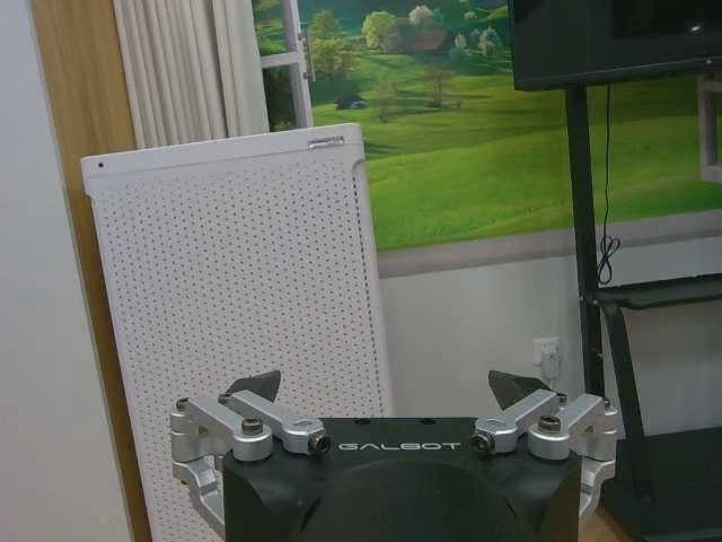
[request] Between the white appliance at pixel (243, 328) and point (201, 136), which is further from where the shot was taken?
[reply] point (201, 136)
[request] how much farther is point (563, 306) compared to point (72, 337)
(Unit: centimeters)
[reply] 47.3 centimetres
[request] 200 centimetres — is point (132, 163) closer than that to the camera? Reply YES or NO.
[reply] YES
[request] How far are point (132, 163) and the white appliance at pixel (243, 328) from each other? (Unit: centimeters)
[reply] 38.8 centimetres
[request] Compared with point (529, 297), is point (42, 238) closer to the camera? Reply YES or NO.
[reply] YES
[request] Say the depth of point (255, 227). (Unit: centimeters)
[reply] 87.1 centimetres
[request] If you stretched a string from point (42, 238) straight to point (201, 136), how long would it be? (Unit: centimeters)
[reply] 47.5 centimetres
